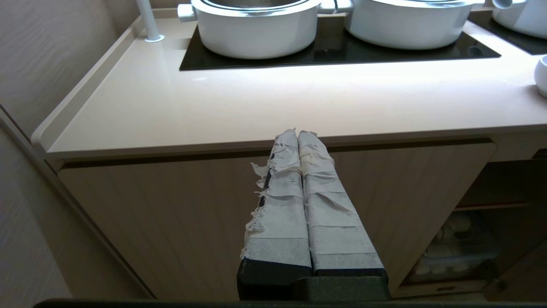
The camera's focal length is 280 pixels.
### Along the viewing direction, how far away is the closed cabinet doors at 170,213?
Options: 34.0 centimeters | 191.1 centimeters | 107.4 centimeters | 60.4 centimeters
60.4 centimeters

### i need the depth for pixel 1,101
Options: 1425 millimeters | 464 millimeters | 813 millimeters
464 millimeters

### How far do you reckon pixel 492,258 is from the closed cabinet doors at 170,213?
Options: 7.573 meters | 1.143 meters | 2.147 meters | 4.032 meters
1.143 meters

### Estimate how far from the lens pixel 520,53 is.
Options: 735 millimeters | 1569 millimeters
735 millimeters

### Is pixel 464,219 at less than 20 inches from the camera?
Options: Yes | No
No

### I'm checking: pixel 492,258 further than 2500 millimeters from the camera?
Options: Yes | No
No

